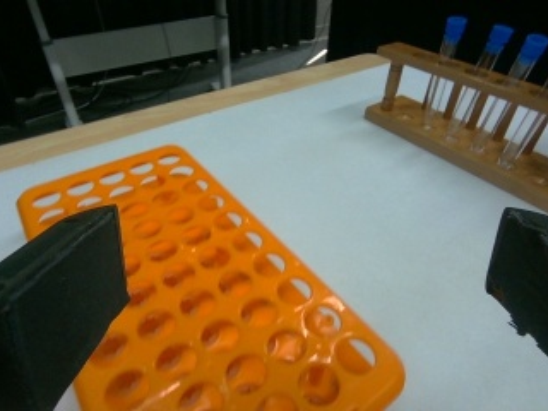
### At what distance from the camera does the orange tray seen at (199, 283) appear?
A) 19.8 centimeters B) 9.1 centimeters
A)

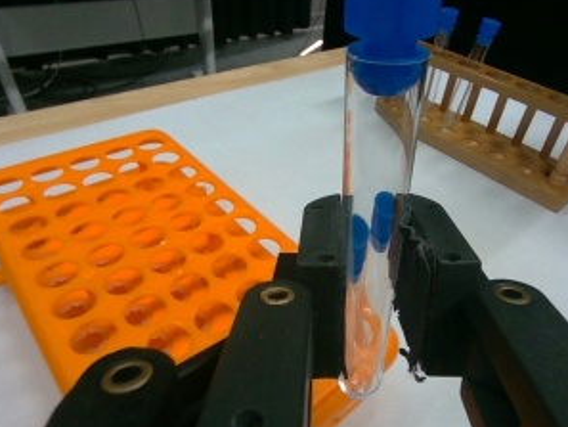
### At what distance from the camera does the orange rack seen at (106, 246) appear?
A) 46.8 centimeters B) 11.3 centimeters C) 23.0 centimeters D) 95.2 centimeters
C)

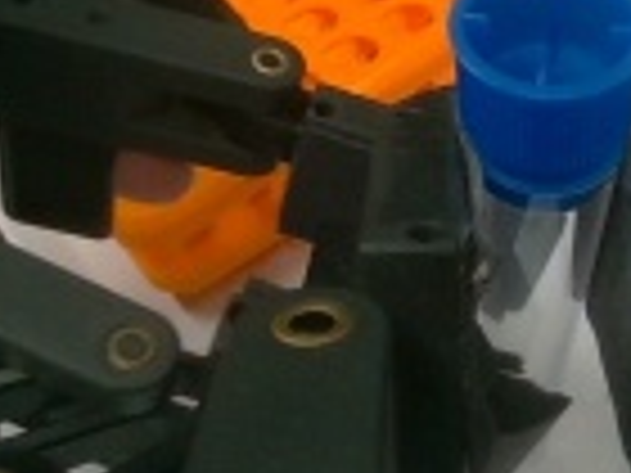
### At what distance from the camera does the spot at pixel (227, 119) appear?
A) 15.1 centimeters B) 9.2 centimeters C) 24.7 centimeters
A)

